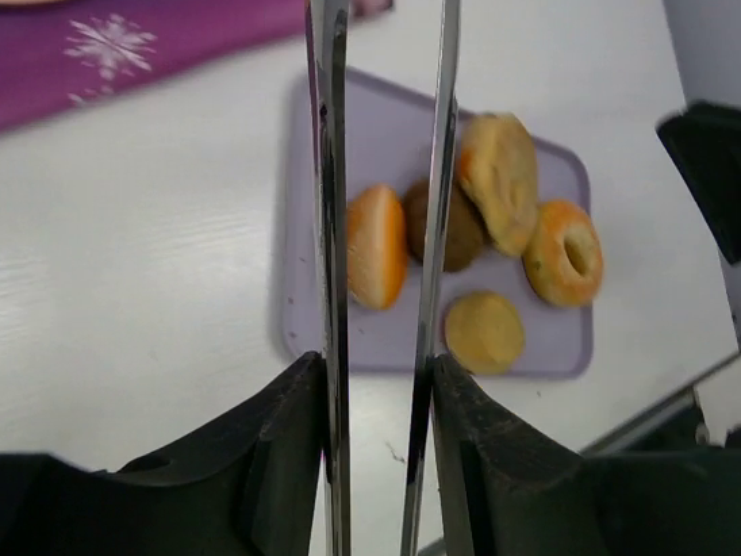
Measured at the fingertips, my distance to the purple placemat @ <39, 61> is 26 cm.
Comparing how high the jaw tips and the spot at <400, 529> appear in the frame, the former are higher.
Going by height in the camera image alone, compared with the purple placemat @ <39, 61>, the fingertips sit lower.
